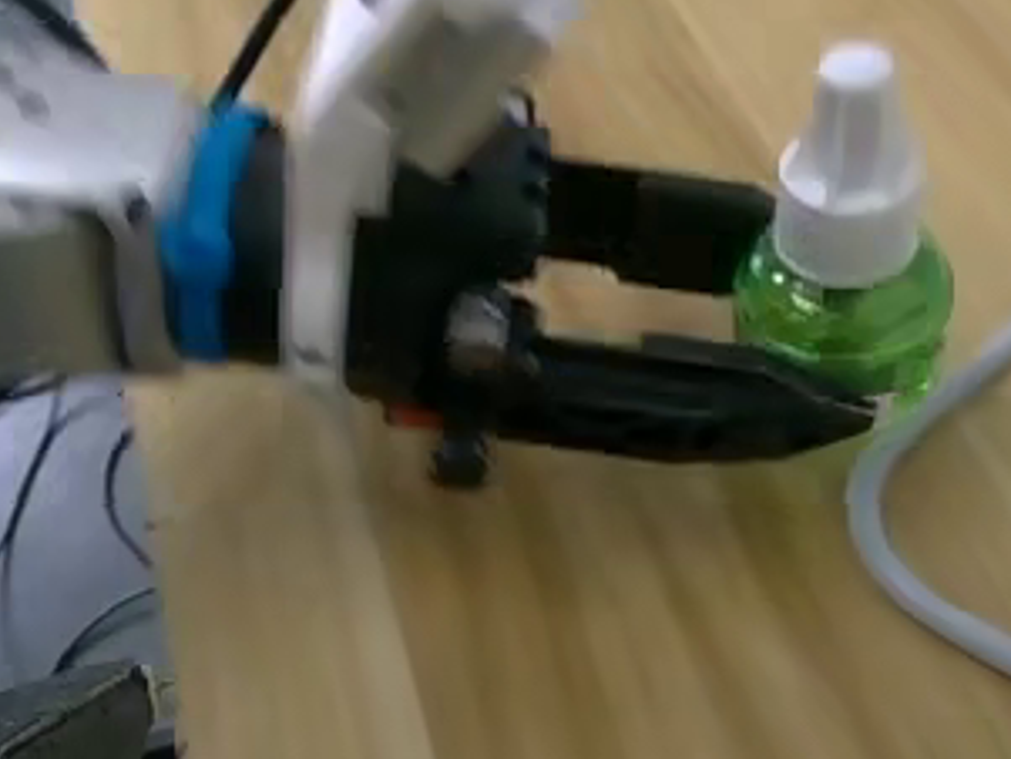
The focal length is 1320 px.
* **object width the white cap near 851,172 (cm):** 3
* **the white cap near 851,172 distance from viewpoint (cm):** 26
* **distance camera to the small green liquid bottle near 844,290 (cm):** 28
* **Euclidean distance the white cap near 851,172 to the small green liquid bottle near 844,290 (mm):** 27
